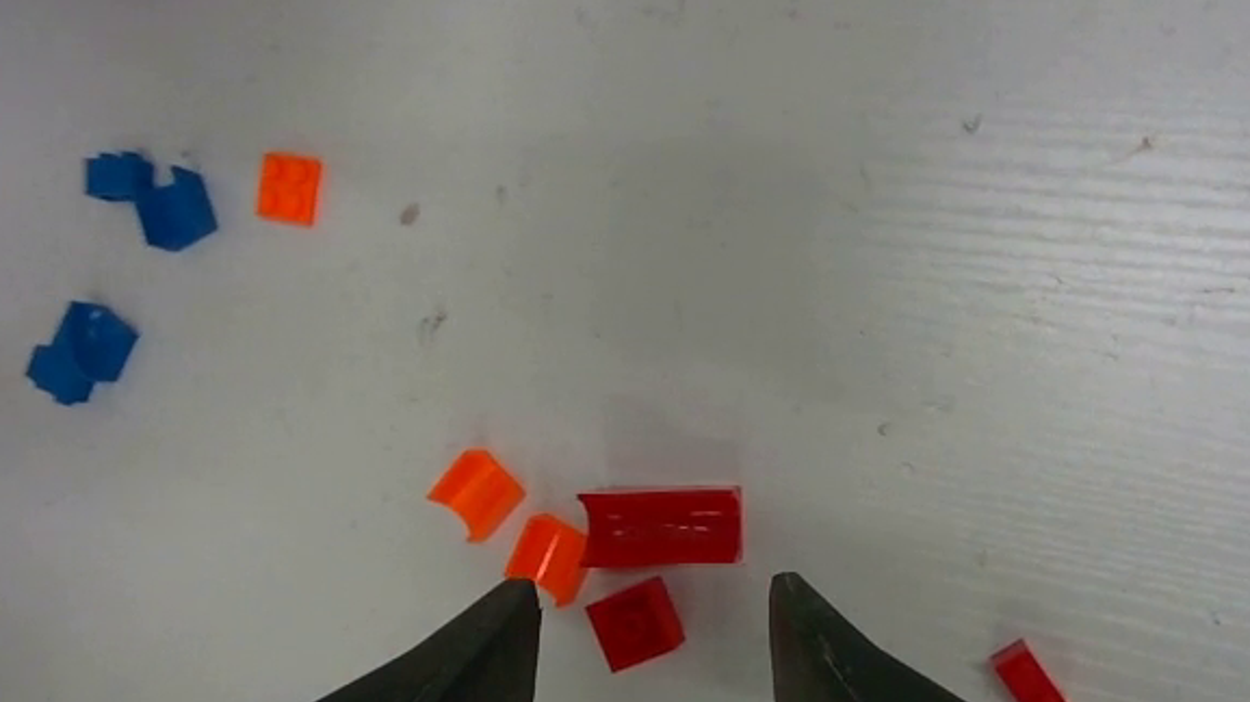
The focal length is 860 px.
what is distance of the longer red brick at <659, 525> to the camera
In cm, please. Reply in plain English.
About 18.4 centimetres from the camera.

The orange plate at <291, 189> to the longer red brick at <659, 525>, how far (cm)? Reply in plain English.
About 12.8 centimetres, straight-line.

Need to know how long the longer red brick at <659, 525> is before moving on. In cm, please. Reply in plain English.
3.3 centimetres end to end.

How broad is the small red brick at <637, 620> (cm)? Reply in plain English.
Approximately 1.9 centimetres.

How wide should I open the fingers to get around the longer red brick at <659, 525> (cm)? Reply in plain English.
About 1.6 centimetres across.

